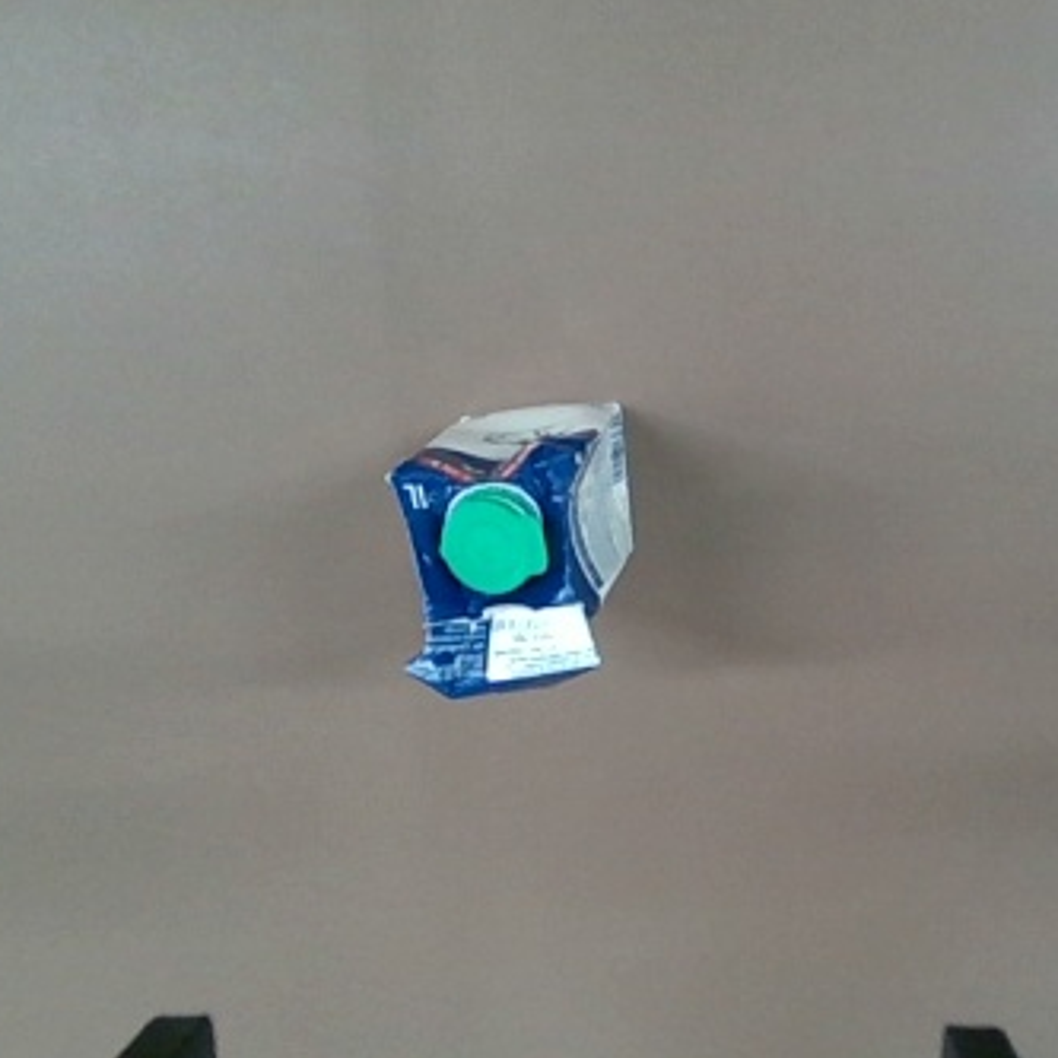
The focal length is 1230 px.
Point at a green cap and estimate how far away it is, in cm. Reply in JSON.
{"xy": [490, 541], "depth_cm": 37.9}
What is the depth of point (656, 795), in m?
0.612
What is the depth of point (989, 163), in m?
0.540
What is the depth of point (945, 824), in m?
0.615
